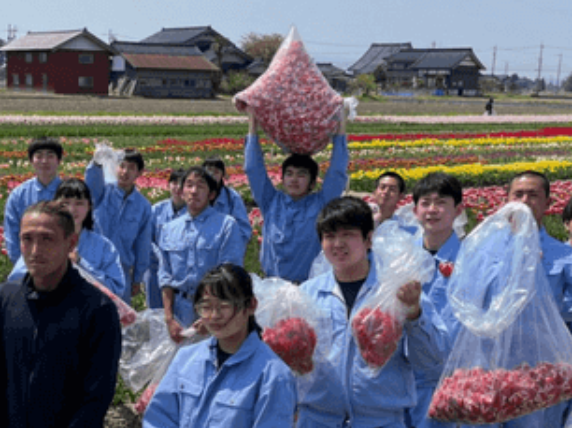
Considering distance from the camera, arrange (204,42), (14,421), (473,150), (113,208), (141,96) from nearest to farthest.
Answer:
(14,421)
(113,208)
(473,150)
(141,96)
(204,42)

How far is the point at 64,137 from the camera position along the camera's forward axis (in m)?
28.7

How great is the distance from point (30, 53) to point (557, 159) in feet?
157

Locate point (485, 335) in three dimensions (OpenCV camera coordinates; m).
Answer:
(0.90, 0.56, 4.22)

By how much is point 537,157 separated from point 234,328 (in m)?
25.7

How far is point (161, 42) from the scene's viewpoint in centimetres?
7899

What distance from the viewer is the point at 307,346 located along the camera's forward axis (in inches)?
151

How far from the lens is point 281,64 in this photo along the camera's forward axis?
18.3ft

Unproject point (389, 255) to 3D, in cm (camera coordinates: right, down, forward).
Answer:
(42, 17, 381)

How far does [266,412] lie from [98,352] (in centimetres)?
68

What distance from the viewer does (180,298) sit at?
260 inches

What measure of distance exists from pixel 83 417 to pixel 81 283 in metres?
0.52

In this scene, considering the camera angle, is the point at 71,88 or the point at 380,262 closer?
the point at 380,262

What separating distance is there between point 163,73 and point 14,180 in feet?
159

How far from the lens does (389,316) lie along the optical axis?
377 centimetres

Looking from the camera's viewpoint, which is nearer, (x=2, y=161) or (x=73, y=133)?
(x=2, y=161)

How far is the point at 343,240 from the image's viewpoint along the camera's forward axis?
3986mm

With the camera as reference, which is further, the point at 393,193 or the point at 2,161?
the point at 2,161

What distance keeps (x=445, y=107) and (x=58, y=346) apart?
57375 mm

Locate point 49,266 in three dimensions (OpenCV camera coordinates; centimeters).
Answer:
(-90, 20, 332)

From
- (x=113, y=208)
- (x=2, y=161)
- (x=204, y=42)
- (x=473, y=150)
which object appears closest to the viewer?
(x=113, y=208)

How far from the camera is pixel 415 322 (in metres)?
3.87

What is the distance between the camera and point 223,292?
3305mm
